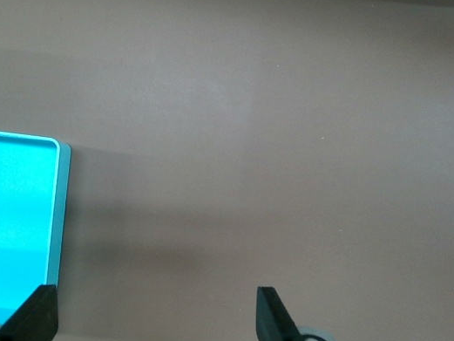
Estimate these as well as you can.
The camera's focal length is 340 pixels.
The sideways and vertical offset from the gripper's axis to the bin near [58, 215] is 7.1 inches to the left and 1.9 inches down.
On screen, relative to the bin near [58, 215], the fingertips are lower.
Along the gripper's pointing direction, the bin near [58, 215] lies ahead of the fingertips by 14.2 inches.
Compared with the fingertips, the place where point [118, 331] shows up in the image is lower.
